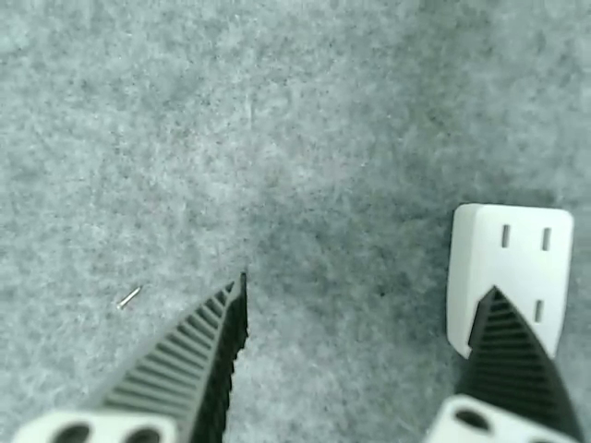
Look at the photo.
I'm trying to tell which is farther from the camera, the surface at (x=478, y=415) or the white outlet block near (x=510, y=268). the white outlet block near (x=510, y=268)
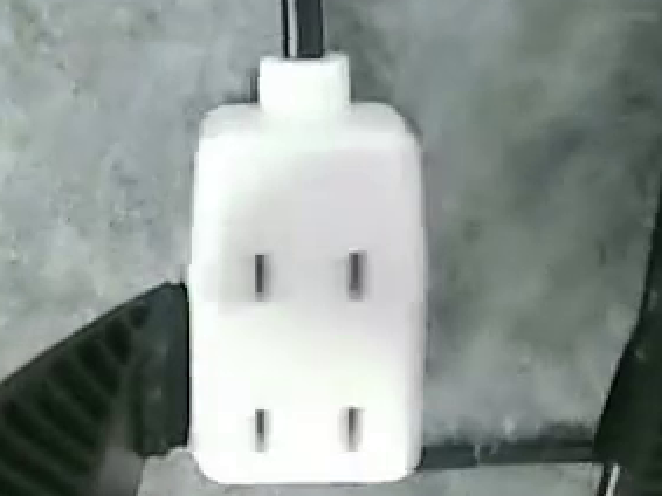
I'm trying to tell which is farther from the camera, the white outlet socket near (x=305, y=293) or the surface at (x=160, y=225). the surface at (x=160, y=225)
